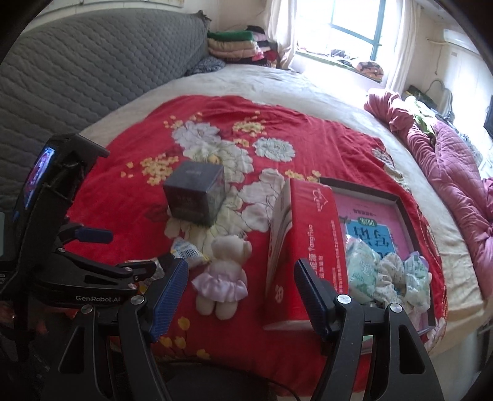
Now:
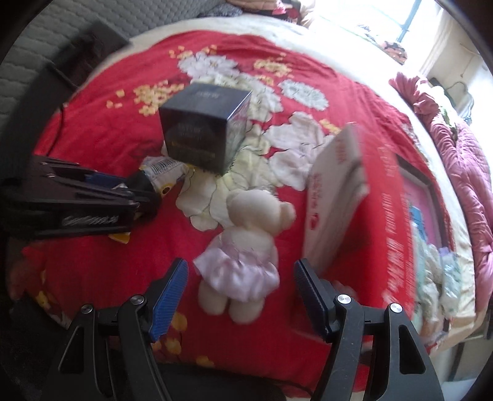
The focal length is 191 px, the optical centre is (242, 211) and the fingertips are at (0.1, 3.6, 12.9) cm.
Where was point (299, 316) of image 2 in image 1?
[269, 316]
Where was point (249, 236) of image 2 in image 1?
[223, 264]
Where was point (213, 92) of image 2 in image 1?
[197, 170]
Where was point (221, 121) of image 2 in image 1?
[202, 193]
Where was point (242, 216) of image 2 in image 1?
[219, 253]
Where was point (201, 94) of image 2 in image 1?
[189, 172]
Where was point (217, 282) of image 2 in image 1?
[205, 291]
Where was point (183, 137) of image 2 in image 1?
[181, 204]
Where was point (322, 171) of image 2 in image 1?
[275, 217]
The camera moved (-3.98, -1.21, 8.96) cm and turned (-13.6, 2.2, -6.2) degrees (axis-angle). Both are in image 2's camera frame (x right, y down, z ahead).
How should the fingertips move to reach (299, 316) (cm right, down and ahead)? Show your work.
In image 1: (269, 316)
Lens distortion: noticeable, but triangulation still works here
With the camera's turn undone = (269, 316) rotated by (13.6, -2.2, 6.2) degrees = (251, 264)
Shift in y = 264 - 316 = -52 px
Pixels from centre = 264 - 211 = 53 px
Depth = (focal length * move down - pixels from centre * move ahead) / shift = (191 * (-1.21) - 53 * 8.96) / (-52) = (-231.11 - 474.88) / (-52) = -705.99 / (-52) = 13.6 cm
Right of the camera: about 4.7 cm
Down from the camera: about 8.7 cm
From the fingertips = (right, down, depth) - fingertips = (4.7, 8.7, 13.6) - (0.1, 3.6, 12.9) = (4.6, 5.1, 0.7) cm
Between the fingers? no
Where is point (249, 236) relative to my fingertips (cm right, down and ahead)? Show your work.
In image 1: (223, 264)
Lens distortion: small
With the camera's turn undone = (223, 264) rotated by (13.6, -2.2, 6.2) degrees = (213, 215)
Shift in x = 213 - 249 = -36 px
Pixels from centre = 213 - 242 = -29 px
Depth = (focal length * move right - pixels from centre * move ahead) / shift = (191 * (-3.98) - (-29) * 8.96) / (-36) = (-760.18 - (-259.84)) / (-36) = -500.34 / (-36) = 13.9 cm
Right of the camera = (x - centre x) * depth / focal length = (249 - 242) * 13.9 / 191 = 0.5 cm
Down from the camera = (y - centre y) * depth / focal length = (236 - 211) * 13.9 / 191 = 1.8 cm
From the fingertips = (right, down, depth) - fingertips = (0.5, 1.8, 13.9) - (0.1, 3.6, 12.9) = (0.4, -1.8, 1.0) cm
Between the fingers? maybe
